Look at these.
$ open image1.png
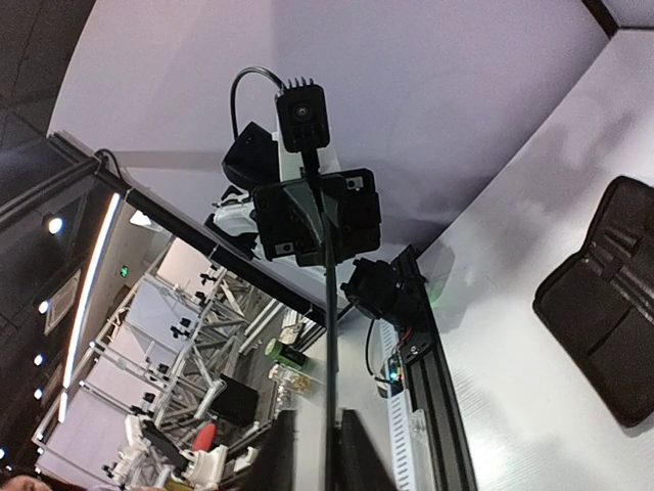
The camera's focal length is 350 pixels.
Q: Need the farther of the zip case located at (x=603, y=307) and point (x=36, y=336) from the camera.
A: I'd go with point (x=36, y=336).
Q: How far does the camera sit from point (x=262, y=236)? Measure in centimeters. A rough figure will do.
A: Estimated at 29 centimeters.
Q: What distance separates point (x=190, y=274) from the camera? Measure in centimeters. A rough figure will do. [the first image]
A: 466 centimeters or so.
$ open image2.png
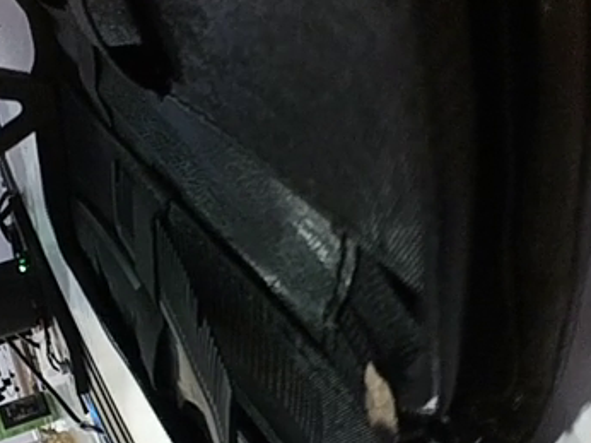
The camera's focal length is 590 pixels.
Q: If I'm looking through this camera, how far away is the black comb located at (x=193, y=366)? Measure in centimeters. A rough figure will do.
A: Around 14 centimeters.
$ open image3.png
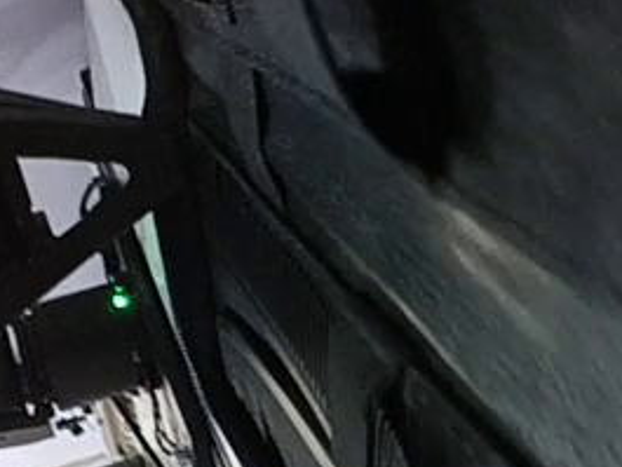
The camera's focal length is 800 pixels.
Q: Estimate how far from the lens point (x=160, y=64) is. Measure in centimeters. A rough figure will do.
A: It's 19 centimeters away.
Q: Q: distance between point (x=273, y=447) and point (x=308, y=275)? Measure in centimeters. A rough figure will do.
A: Somewhere around 9 centimeters.
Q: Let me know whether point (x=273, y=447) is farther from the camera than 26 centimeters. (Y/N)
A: N
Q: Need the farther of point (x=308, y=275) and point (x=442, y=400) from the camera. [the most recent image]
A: Farther: point (x=308, y=275)
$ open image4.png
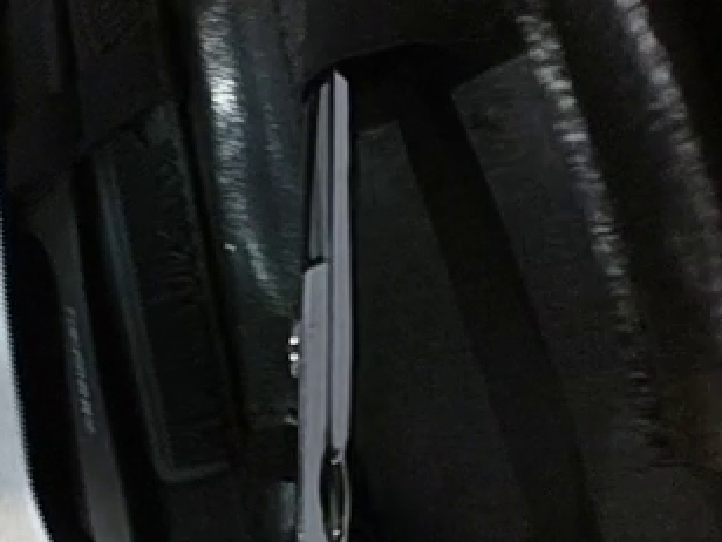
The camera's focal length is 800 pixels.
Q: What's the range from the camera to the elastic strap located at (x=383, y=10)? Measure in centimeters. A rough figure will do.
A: 11 centimeters from the camera.
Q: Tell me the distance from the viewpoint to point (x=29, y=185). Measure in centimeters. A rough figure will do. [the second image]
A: Looks like 42 centimeters.
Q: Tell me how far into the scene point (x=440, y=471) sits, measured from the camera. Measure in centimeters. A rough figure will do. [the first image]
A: Depth: 37 centimeters.
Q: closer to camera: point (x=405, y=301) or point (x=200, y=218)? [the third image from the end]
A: Point (x=405, y=301) is nearer.
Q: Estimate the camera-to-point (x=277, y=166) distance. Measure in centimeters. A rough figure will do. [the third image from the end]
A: I'd estimate 9 centimeters.
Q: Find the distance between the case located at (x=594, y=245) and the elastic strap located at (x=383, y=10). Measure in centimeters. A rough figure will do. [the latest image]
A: About 4 centimeters, straight-line.
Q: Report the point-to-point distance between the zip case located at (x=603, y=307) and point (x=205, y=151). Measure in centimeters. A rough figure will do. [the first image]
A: It's about 75 centimeters.
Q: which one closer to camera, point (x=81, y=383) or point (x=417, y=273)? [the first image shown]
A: Looks like point (x=417, y=273).
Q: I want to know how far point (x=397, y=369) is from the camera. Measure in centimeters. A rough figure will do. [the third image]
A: Roughly 11 centimeters.
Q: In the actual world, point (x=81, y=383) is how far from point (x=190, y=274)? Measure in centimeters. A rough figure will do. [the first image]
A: ~215 centimeters
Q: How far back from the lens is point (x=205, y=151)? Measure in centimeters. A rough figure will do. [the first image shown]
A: Point (x=205, y=151) sits about 72 centimeters away.
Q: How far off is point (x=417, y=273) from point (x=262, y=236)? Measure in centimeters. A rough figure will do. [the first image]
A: Looks like 48 centimeters.
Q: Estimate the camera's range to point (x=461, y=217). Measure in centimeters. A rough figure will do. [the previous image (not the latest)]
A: The camera is 8 centimeters from point (x=461, y=217).
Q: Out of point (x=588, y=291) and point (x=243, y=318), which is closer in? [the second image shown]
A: It's point (x=588, y=291).
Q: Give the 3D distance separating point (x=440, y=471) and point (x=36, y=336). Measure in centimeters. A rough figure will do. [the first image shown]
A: Roughly 551 centimeters in a straight line.
